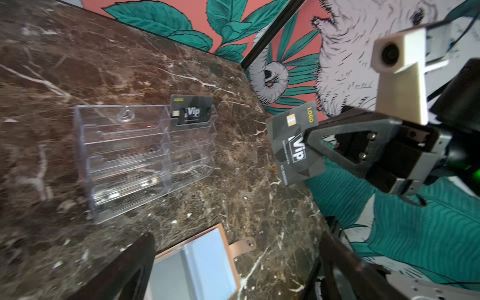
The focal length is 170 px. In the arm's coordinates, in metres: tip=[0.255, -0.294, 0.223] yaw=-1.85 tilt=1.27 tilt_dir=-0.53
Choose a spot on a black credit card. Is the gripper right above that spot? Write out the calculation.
Black credit card: at (190, 107)
Going straight down, the gripper lands at: (134, 275)
Error right in the picture ≈ -0.014 m, after correcting for the viewing angle (in raw pixels, the point is right of the landing spot)
Error up in the picture ≈ 0.207 m
Picture right, in the arm's axes = (cos(yaw), sin(yaw)) = (cos(-1.85), sin(-1.85)) = (-0.276, -0.961)
Picture up, in the arm's axes = (-sin(yaw), cos(yaw)) = (0.961, -0.276)
Move = error right × picture right + error up × picture up = -0.014 × (-0.276, -0.961) + 0.207 × (0.961, -0.276) = (0.203, -0.044) m
New position = tip + move = (0.255, -0.294) + (0.203, -0.044) = (0.458, -0.338) m
Length of the move = √(0.203² + (-0.044)²) = 0.208 m
Lined up (within 0.02 m)? 0.208 ≥ 0.02, so no
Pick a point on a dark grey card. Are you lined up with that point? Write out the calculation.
Dark grey card: at (299, 161)
Going straight down, the gripper lands at: (134, 275)
Error right in the picture ≈ 0.089 m
Error up in the picture ≈ 0.089 m
Picture right, in the arm's axes = (cos(yaw), sin(yaw)) = (cos(-1.85), sin(-1.85)) = (-0.276, -0.961)
Picture up, in the arm's axes = (-sin(yaw), cos(yaw)) = (0.961, -0.276)
Move = error right × picture right + error up × picture up = 0.089 × (-0.276, -0.961) + 0.089 × (0.961, -0.276) = (0.061, -0.110) m
New position = tip + move = (0.255, -0.294) + (0.061, -0.110) = (0.316, -0.404) m
Length of the move = √(0.061² + (-0.110)²) = 0.126 m
Lined up (within 0.02 m)? 0.126 ≥ 0.02, so no
